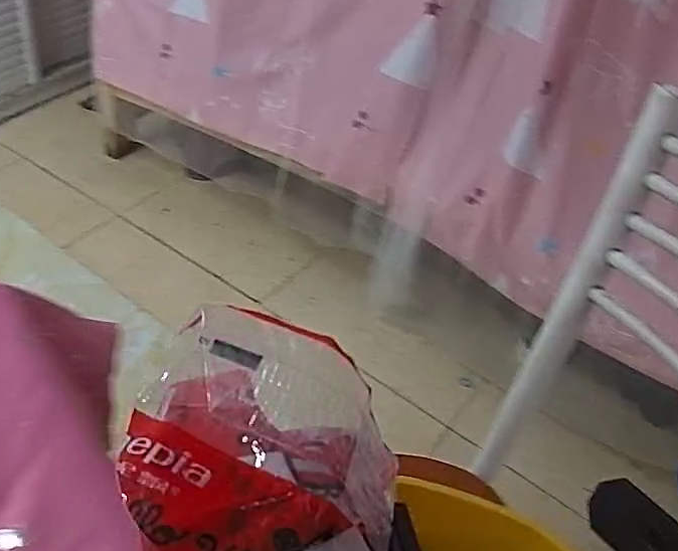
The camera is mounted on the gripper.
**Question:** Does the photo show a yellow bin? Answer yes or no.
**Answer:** yes

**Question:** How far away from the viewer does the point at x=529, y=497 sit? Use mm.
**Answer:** 1077mm

